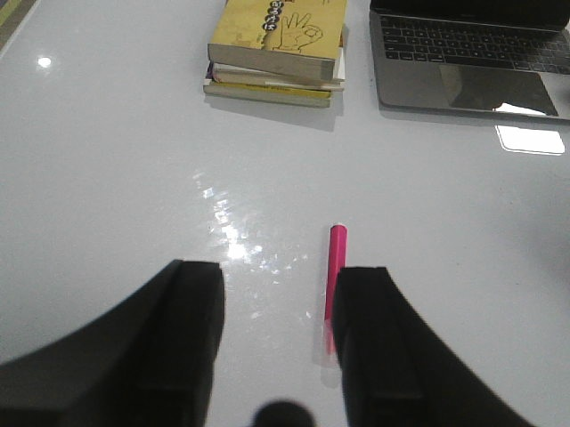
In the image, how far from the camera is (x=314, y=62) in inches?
19.22

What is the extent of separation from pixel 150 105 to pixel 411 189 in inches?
12.31

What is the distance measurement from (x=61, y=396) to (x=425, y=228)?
413 millimetres

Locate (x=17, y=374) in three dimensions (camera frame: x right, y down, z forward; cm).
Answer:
(-4.0, 2.7, 6.6)

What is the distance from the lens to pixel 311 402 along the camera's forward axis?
332 millimetres

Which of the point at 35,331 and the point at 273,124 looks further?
the point at 273,124

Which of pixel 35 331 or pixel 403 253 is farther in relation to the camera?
pixel 403 253

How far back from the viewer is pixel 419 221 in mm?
441

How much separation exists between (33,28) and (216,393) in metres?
0.534

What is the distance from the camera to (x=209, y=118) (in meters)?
0.510

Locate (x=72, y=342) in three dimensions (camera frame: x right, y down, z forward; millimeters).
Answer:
(-37, 26, 76)

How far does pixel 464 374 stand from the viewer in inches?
3.01

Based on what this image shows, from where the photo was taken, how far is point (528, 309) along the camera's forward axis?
39.2 centimetres

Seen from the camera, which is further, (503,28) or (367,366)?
(503,28)

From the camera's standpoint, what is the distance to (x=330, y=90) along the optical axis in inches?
20.62

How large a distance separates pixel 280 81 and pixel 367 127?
0.384 feet

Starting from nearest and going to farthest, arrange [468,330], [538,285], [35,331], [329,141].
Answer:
[35,331]
[468,330]
[538,285]
[329,141]

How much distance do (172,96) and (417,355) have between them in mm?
496

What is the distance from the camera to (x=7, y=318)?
35.3cm

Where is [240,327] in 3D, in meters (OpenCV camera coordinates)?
(-0.038, 0.111, 0.362)

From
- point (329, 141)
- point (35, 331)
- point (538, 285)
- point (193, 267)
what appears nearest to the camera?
point (193, 267)

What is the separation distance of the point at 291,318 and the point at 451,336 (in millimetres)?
136

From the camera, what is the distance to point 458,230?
17.24 inches
